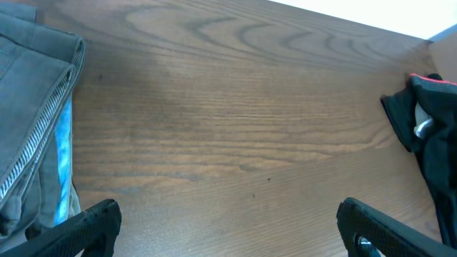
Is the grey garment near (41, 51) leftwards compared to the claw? yes
